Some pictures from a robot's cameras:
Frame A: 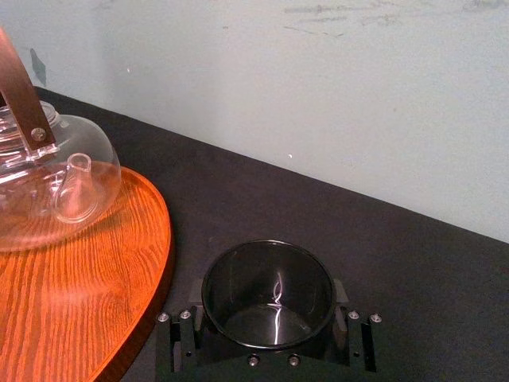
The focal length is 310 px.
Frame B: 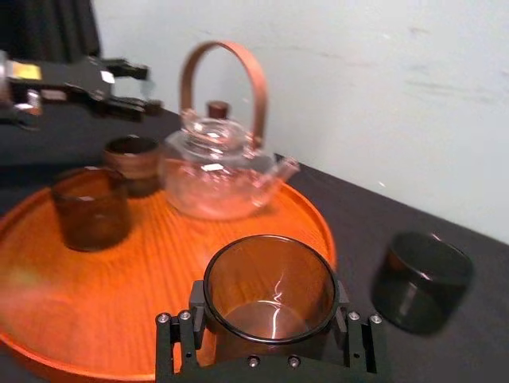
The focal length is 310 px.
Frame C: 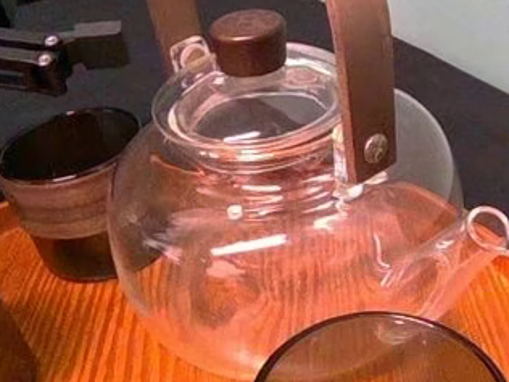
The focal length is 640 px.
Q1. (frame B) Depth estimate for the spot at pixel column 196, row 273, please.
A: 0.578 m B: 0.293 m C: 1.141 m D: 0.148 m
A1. B

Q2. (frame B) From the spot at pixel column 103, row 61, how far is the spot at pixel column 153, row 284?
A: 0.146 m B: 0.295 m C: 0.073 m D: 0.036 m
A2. B

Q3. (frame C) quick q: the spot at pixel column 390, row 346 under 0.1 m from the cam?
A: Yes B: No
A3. B

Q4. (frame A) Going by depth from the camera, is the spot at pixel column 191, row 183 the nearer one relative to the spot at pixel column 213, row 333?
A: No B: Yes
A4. A

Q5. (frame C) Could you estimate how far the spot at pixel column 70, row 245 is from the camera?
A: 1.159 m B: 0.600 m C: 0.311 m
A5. C

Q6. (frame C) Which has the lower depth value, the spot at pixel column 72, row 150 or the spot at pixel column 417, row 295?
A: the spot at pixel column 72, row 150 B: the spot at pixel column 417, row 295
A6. B

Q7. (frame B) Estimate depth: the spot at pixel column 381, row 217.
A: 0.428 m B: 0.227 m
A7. A

